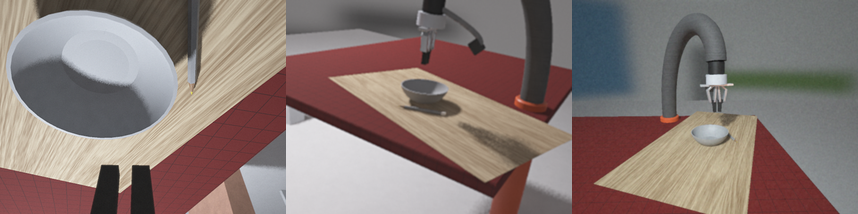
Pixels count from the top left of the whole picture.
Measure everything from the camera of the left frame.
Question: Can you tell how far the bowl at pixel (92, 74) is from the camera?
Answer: 202 millimeters.

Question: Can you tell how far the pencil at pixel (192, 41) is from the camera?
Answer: 174 millimeters.

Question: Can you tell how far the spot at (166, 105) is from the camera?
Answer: 186 millimeters.

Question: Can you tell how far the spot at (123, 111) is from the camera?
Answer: 220 millimeters.

